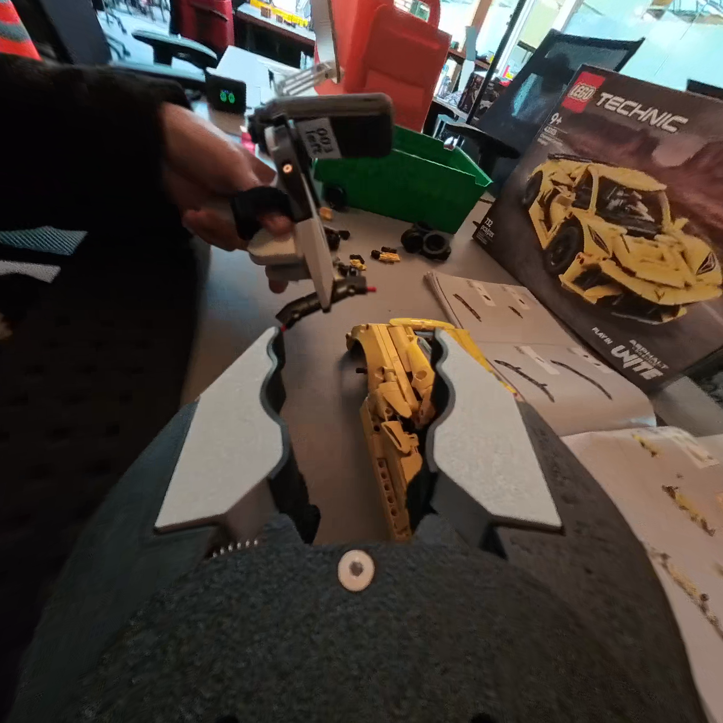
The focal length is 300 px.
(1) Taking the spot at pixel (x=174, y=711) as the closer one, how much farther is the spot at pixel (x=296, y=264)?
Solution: Roughly 22.3 centimeters farther from the camera.
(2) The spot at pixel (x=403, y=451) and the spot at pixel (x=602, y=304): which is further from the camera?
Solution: It would be the spot at pixel (x=602, y=304).
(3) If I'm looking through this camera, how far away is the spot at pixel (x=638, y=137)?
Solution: About 37.5 centimeters from the camera.
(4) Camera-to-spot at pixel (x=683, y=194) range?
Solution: I'd estimate 34.5 centimeters.
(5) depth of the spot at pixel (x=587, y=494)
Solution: I'd say 6.5 centimeters.
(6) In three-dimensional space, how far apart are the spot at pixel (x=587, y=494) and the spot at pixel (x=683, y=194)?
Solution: Just about 47.6 centimeters.
